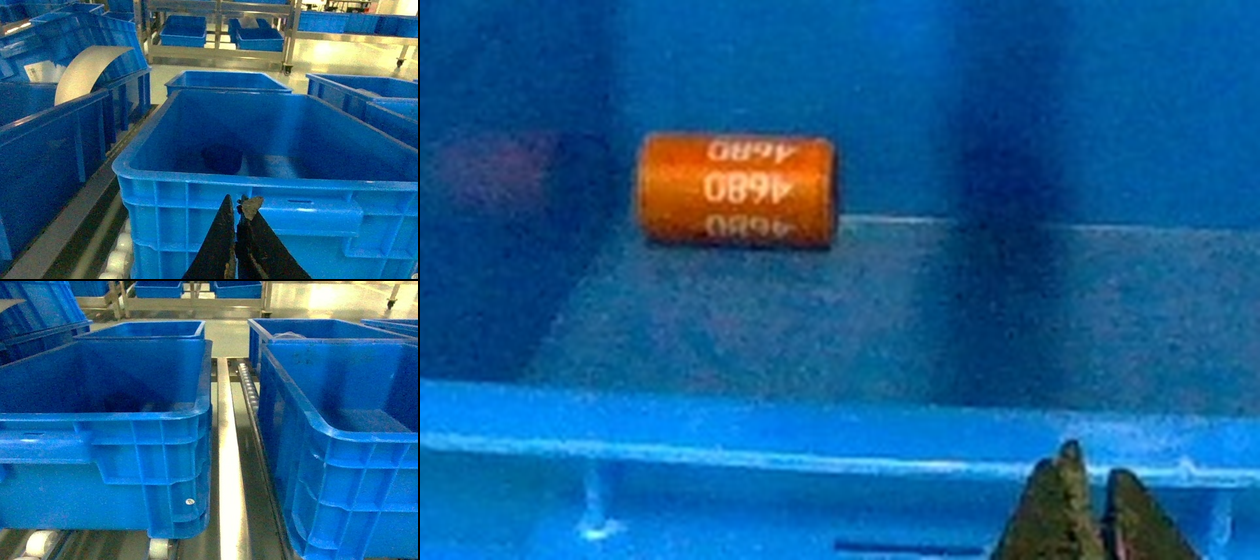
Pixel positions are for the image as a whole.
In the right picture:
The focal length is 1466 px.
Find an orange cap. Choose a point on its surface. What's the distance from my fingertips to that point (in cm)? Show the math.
Where the fingertips would meet: pixel (1046, 488), depth: about 10.1 cm
Orange cap: pixel (734, 183), depth: about 58.8 cm
Ahead = object depth - fingertip depth = 58.8 - 10.1 = 48.7 cm
Right of the fingertips: about -8.2 cm
Down from the fingertips: about -1.2 cm
Total distance = sqrt(ahead^2 + right^2 + down^2) = sqrt(48.7^2 + (-8.2)^2 + (-1.2)^2) = 49.4 cm
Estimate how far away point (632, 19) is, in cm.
59.7
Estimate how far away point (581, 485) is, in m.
0.199
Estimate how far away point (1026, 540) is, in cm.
8.8
